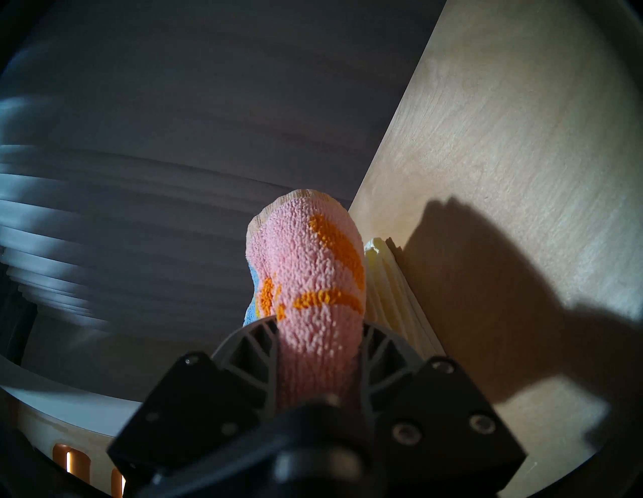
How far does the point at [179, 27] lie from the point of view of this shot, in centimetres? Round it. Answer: Roughly 54 centimetres from the viewpoint.
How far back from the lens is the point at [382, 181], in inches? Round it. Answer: 12 inches or so.
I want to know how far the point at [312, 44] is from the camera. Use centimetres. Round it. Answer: Roughly 63 centimetres from the viewpoint.
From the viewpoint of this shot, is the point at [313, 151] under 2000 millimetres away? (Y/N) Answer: Y
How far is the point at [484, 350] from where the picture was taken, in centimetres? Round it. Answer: Looks like 14 centimetres.
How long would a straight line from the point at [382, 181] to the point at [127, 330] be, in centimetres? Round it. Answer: That's roughly 234 centimetres.
